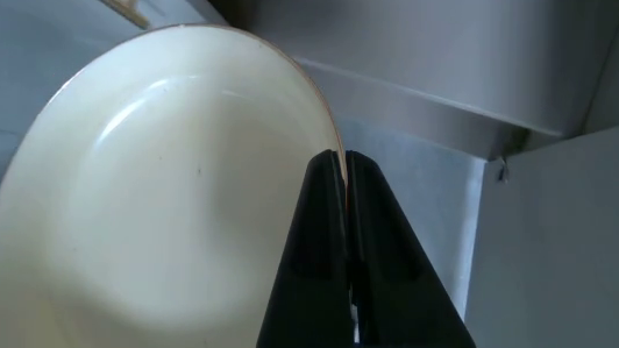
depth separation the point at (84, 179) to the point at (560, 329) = 159 millimetres
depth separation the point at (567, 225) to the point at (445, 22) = 81 millimetres
